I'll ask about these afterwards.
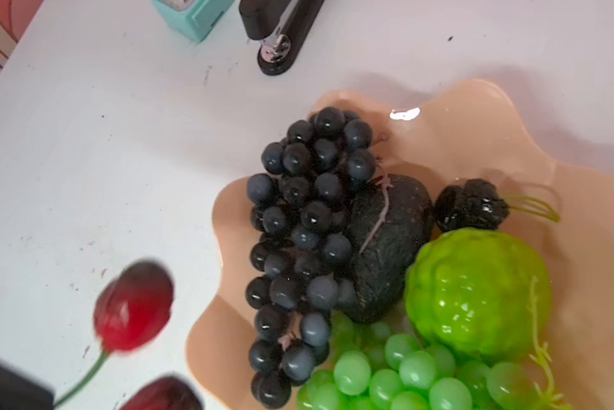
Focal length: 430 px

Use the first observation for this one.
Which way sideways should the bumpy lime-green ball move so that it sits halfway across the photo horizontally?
left
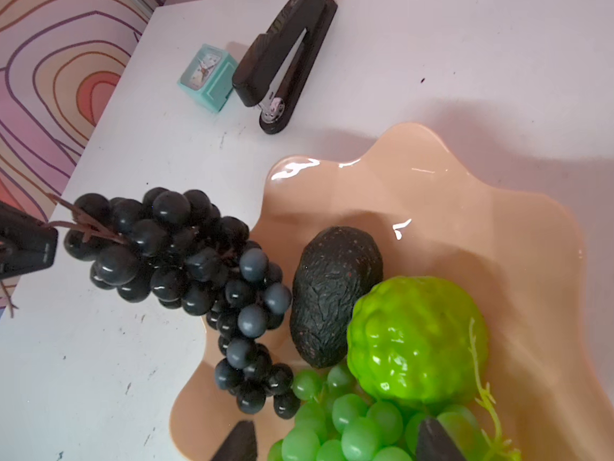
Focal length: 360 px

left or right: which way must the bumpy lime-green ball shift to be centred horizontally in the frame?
left
